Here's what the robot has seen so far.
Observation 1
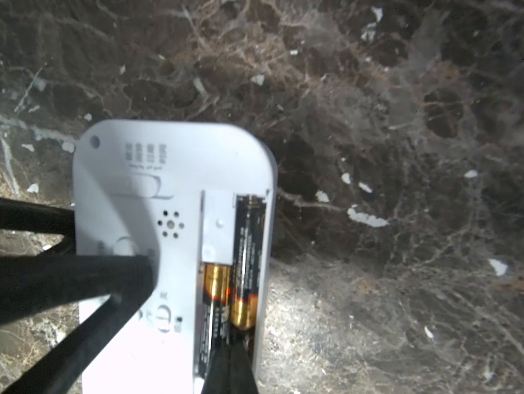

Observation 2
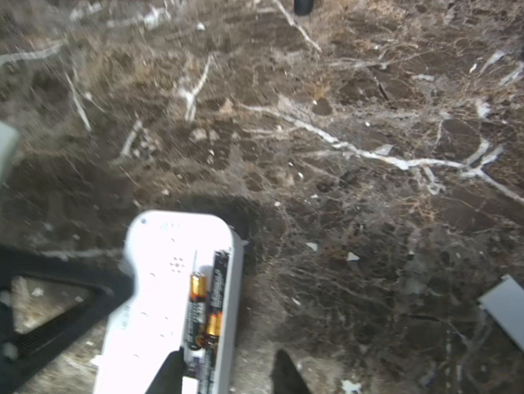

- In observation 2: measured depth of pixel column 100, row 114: 25.6 centimeters
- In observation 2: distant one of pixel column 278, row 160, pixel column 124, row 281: pixel column 278, row 160
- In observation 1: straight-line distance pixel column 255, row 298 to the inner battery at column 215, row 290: 1.5 centimeters
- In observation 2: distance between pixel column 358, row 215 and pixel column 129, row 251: 16.8 centimeters
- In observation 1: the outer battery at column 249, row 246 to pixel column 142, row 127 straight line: 5.3 centimeters
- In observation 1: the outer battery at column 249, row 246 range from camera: 8.9 centimeters
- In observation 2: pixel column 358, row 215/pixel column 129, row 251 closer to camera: pixel column 129, row 251
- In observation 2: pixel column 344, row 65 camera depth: 24.7 centimeters
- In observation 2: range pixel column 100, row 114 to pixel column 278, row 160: 19.5 centimeters
